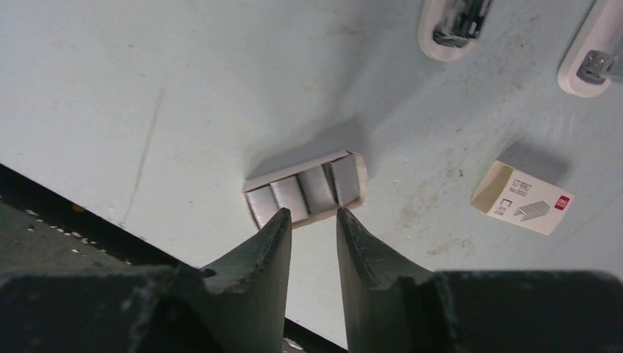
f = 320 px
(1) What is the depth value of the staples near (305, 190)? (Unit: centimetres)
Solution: 15.9
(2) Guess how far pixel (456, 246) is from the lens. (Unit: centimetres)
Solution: 21.1
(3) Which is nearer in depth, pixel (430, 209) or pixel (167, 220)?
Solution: pixel (167, 220)
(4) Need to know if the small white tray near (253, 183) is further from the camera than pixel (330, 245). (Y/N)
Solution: N
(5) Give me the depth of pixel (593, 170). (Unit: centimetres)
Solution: 20.4
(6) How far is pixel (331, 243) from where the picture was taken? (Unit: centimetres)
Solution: 19.1
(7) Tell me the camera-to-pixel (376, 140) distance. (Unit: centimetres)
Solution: 16.7
